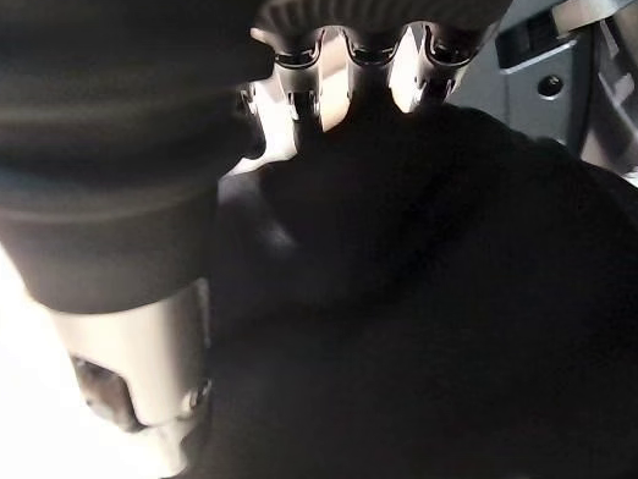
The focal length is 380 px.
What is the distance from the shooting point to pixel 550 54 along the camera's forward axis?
8.80 inches

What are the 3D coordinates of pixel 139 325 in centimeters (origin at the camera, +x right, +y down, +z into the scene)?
(-3.2, 1.5, 6.8)

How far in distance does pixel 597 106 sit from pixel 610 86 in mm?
13

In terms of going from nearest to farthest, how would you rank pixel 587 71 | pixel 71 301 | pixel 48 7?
pixel 48 7 < pixel 71 301 < pixel 587 71

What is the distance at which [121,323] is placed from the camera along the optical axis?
0.07m

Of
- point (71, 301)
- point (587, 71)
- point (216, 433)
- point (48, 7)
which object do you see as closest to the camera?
point (48, 7)

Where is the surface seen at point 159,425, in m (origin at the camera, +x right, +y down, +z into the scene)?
(-0.035, 0.040, 0.083)

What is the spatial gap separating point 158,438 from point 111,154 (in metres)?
0.07

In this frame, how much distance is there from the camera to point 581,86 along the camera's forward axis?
0.753ft

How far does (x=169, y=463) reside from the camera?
0.09 m

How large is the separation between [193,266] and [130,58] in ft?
0.11

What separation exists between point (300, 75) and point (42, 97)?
0.09 meters

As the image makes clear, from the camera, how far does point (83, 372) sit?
0.07m

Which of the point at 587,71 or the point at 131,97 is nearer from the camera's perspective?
the point at 131,97

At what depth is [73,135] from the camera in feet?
0.16

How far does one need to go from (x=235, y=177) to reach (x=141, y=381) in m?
0.07

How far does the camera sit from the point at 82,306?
0.06 metres

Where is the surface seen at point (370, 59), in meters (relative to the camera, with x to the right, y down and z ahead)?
(0.017, -0.059, 0.128)

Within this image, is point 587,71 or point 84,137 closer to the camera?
point 84,137

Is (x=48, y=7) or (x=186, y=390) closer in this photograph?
(x=48, y=7)

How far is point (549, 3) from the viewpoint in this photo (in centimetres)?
21.0

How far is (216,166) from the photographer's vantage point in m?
0.06

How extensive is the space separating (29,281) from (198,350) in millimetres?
32
